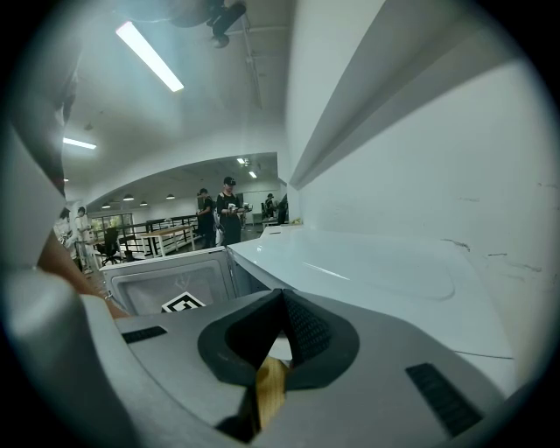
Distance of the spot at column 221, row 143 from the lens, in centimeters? 230.6cm.
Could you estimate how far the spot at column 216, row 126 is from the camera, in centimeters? 224.5cm.
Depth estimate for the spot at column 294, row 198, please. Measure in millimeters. 2379mm.
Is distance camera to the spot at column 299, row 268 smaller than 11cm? No.
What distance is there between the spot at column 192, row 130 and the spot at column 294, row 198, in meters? 2.725m.
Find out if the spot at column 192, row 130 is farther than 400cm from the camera No.
